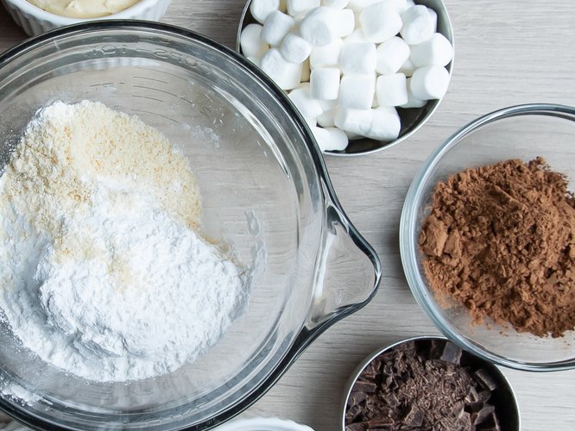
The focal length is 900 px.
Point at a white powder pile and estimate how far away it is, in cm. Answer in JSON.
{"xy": [105, 248], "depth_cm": 32.8}
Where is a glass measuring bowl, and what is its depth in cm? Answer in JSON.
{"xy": [237, 215], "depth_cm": 36.5}
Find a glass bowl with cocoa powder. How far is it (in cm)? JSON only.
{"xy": [539, 237], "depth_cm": 38.3}
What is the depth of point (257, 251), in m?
0.36
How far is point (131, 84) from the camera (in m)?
0.37
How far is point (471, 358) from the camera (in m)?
0.41
